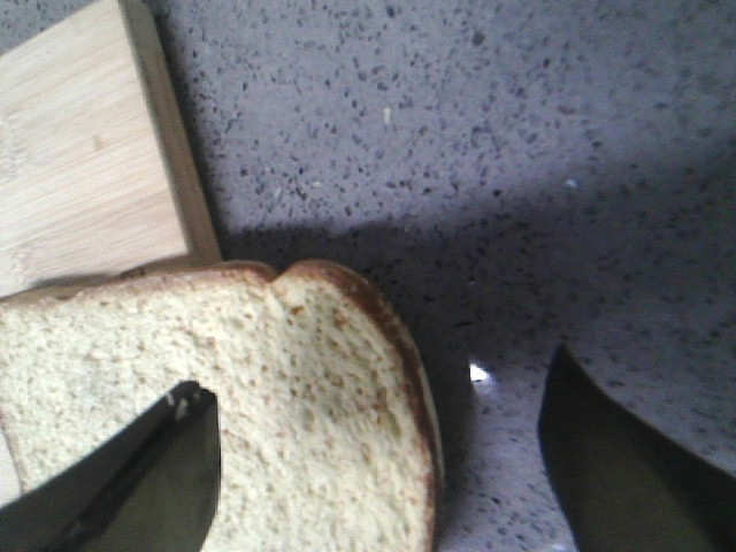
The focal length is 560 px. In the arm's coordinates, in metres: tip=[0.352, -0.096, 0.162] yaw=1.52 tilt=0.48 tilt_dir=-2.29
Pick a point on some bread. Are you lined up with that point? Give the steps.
Bread: at (307, 359)
Going straight down, the gripper lands at: (422, 379)
Error right in the picture ≈ -0.029 m
Error up in the picture ≈ 0.005 m
Picture right, in the arm's axes = (cos(yaw), sin(yaw)) = (cos(1.52), sin(1.52)) = (0.051, 0.999)
Picture up, in the arm's axes = (-sin(yaw), cos(yaw)) = (-0.999, 0.051)
Move = error right × picture right + error up × picture up = -0.029 × (0.051, 0.999) + 0.005 × (-0.999, 0.051) = (-0.006, -0.029) m
Target = tip + move = (0.352, -0.096) + (-0.006, -0.029) = (0.346, -0.125) m
Distance to move = √((-0.006)² + (-0.029)²) = 0.030 m
Lined up (within 0.02 m)? 0.030 ≥ 0.02, so no
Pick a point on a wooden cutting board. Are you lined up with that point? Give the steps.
Wooden cutting board: at (100, 192)
Going straight down, the gripper lands at: (422, 379)
Error right in the picture ≈ -0.112 m
Error up in the picture ≈ 0.052 m
Picture right, in the arm's axes = (cos(yaw), sin(yaw)) = (cos(1.52), sin(1.52)) = (0.051, 0.999)
Picture up, in the arm's axes = (-sin(yaw), cos(yaw)) = (-0.999, 0.051)
Move = error right × picture right + error up × picture up = -0.112 × (0.051, 0.999) + 0.052 × (-0.999, 0.051) = (-0.058, -0.109) m
Target = tip + move = (0.352, -0.096) + (-0.058, -0.109) = (0.294, -0.205) m
Distance to move = √((-0.058)² + (-0.109)²) = 0.123 m
Lined up (within 0.02 m)? 0.123 ≥ 0.02, so no
